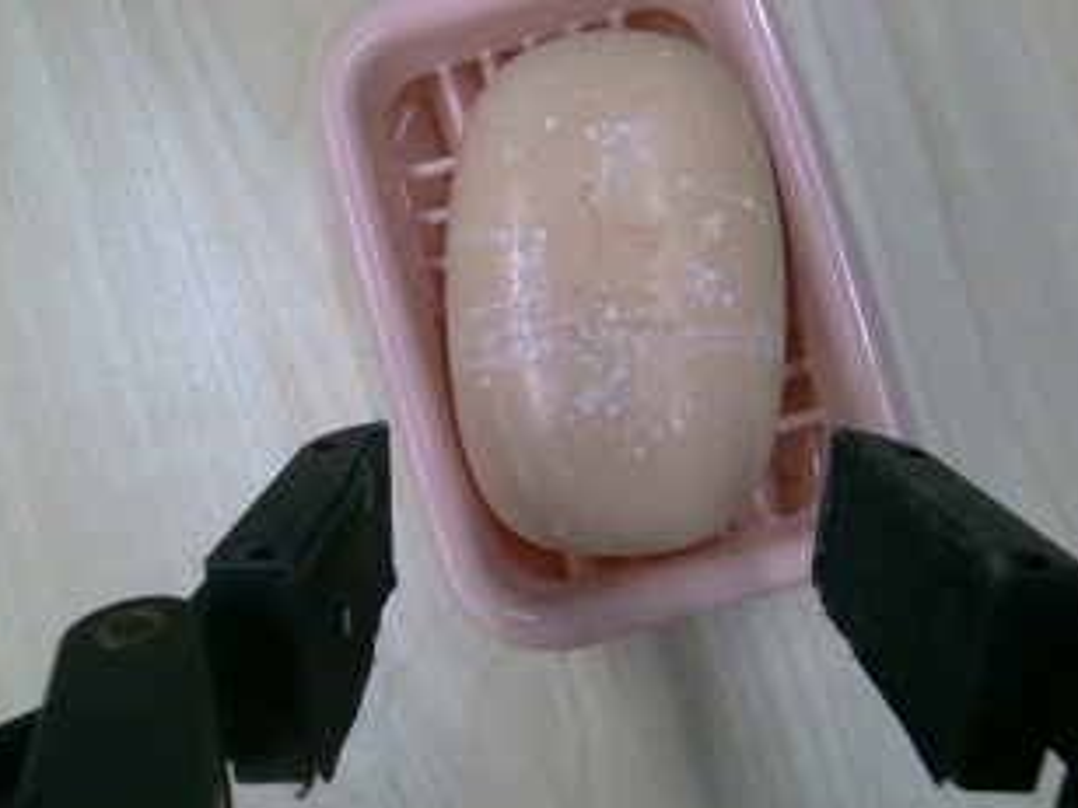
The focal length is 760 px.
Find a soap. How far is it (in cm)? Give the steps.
Location: (614, 288)
Opposite edges: (444, 321), (781, 258)
Size in pixels = sqrt((781 - 444)^2 + (321 - 258)^2) = 343 px
True size ≈ 5.8 cm
Depth = focal length * true size / size in pixels = 760 * 5.8 / 343 = 12.9 cm
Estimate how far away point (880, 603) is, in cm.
8.4
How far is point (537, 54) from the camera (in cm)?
13.1
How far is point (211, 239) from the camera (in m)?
0.173
